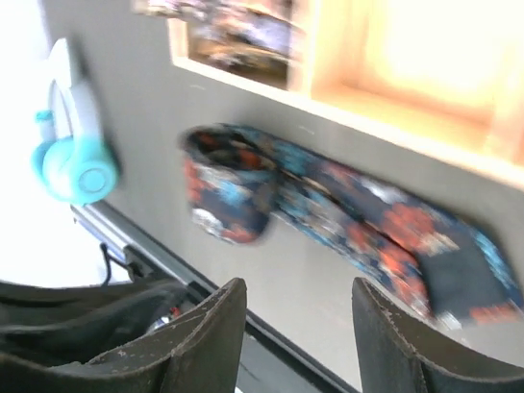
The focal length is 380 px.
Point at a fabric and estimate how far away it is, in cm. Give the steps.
Location: (248, 175)
Opposite edges: (186, 163), (521, 295)
Size in the image = √((521 - 186)² + (295 - 163)²) = 360 px
Actual size ≈ 24.0 cm
Depth = focal length · actual size / size in the image = 380 · 24.0 / 360 = 25.3 cm
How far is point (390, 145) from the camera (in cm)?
24.0
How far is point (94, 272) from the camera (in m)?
0.81
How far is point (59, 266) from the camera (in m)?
0.74
